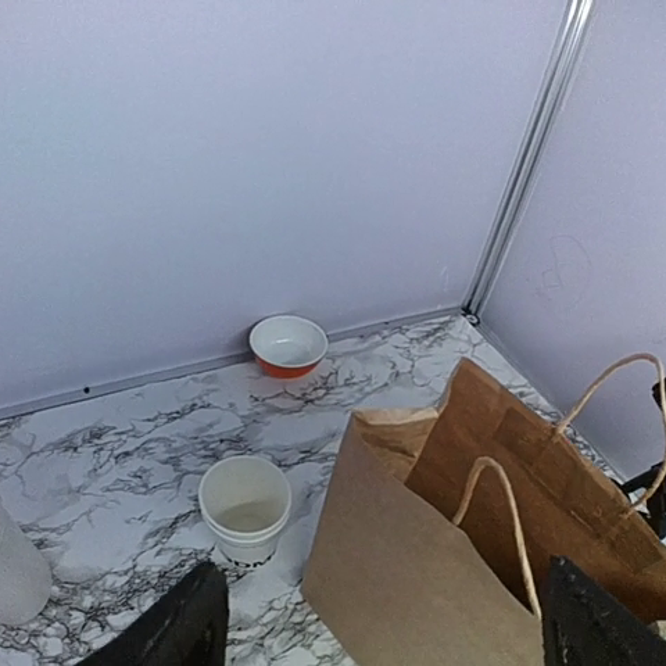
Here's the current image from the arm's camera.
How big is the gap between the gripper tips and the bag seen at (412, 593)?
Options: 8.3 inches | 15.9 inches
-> 8.3 inches
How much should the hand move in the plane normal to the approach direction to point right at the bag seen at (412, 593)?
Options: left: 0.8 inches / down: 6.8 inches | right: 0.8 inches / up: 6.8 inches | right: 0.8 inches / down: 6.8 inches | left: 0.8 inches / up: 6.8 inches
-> right: 0.8 inches / down: 6.8 inches
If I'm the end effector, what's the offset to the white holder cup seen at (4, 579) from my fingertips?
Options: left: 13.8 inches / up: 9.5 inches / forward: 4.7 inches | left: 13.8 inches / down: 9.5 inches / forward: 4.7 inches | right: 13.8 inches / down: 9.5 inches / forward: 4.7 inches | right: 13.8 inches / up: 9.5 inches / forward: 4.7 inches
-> left: 13.8 inches / down: 9.5 inches / forward: 4.7 inches
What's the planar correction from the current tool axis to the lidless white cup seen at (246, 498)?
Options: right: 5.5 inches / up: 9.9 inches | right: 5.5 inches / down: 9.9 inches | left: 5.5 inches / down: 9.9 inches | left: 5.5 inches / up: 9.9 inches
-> left: 5.5 inches / down: 9.9 inches
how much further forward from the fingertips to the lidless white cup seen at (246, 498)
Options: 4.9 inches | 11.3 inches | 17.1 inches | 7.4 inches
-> 11.3 inches
